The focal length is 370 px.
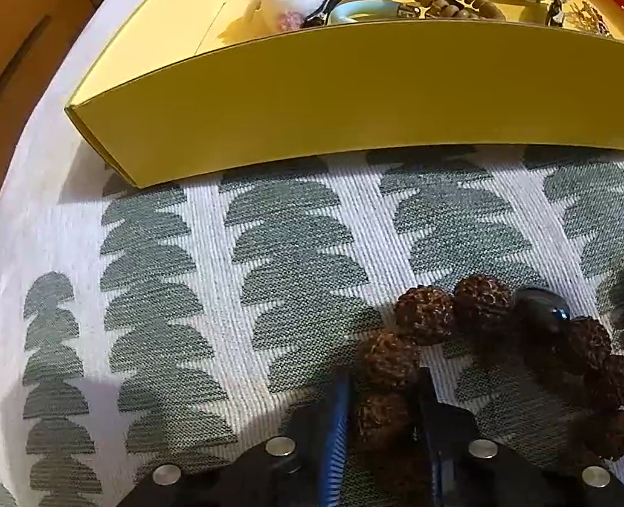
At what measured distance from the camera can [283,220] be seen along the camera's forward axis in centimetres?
14.4

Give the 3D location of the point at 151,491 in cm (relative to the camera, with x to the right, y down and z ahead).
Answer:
(-3.7, 4.8, 6.2)

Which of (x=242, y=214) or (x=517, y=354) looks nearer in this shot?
(x=517, y=354)

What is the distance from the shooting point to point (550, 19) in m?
0.13

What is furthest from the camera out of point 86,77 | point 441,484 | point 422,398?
point 86,77

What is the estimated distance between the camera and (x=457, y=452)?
0.07 metres

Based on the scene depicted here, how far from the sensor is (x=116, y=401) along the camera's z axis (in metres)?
0.12

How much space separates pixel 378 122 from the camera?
0.403ft

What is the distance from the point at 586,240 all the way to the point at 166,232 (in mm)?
170

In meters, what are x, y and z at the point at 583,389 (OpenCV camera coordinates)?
(0.094, 0.047, 0.099)

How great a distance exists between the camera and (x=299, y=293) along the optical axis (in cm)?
13.2

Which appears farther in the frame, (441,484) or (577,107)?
(577,107)

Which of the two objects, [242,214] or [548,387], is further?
[242,214]

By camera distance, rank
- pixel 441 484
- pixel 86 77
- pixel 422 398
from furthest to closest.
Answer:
pixel 86 77, pixel 422 398, pixel 441 484

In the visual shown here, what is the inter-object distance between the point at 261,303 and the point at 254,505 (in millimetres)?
78

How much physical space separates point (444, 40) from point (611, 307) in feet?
0.37

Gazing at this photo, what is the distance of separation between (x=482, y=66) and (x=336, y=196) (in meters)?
0.07

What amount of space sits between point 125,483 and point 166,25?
0.21 meters

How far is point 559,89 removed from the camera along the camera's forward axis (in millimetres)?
96

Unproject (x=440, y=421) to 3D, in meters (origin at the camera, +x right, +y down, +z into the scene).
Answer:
(0.031, 0.042, 0.082)

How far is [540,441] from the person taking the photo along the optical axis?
9.7cm

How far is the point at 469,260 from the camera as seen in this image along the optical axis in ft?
0.41

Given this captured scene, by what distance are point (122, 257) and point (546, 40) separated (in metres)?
0.17
